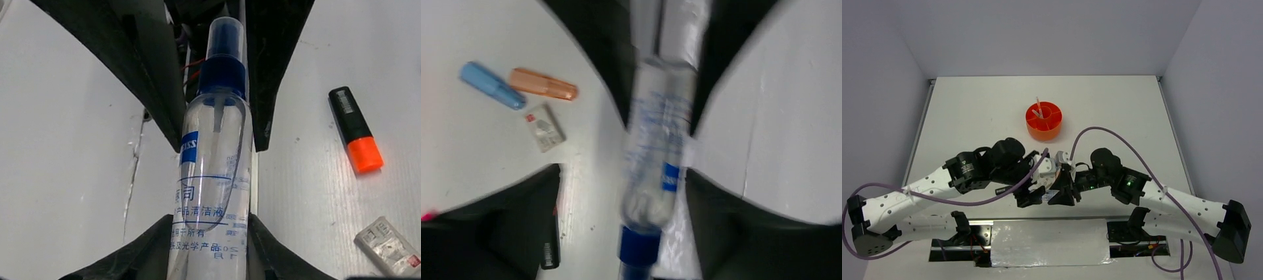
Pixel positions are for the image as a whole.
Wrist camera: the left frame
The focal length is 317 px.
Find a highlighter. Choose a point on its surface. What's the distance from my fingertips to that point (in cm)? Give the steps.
Where the fingertips would meet: pixel (208, 221), depth ≈ 14.9 cm
Highlighter: pixel (355, 138), depth ≈ 32.6 cm
Forward = object depth − fingertip depth = 32.6 − 14.9 = 17.7 cm
Right of the fingertips ≈ 14.5 cm
Down from the fingertips ≈ -6.3 cm
Distance = √(forward² + right² + down²) = √(17.7² + 14.5² + (-6.3)²) = 23.7 cm
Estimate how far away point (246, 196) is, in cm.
12.7
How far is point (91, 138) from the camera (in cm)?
45.1
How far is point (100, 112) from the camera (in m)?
0.47
